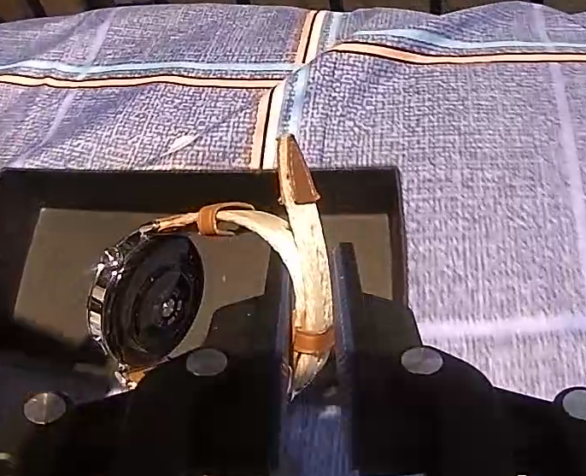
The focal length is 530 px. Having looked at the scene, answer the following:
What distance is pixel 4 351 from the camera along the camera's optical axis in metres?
0.24

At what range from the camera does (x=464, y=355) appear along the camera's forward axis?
21.5 centimetres

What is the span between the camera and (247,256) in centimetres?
24.9

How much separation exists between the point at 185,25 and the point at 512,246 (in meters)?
0.26

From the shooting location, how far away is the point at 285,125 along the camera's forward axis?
0.892 feet

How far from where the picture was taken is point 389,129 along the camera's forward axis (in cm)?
27.0

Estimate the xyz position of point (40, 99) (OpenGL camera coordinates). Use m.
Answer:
(-0.171, 0.086, -0.315)

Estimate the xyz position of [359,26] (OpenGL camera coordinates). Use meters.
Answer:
(0.042, 0.132, -0.311)

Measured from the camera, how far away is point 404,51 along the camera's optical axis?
0.28 metres

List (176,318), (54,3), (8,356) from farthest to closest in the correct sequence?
(54,3)
(8,356)
(176,318)

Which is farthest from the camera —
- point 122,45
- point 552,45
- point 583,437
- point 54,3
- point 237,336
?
point 54,3

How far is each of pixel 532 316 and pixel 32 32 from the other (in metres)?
0.38

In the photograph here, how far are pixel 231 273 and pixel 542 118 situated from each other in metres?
0.18

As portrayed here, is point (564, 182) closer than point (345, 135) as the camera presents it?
Yes

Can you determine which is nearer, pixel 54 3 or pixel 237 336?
pixel 237 336

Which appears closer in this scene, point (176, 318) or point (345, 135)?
point (176, 318)

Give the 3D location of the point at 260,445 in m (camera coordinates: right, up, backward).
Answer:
(-0.005, -0.032, -0.076)

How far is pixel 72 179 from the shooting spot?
242 millimetres

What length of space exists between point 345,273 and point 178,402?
1.94 inches

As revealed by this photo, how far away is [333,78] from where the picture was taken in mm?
274

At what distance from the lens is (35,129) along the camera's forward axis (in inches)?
12.08

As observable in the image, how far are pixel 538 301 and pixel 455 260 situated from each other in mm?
44

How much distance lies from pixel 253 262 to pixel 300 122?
8.0 cm
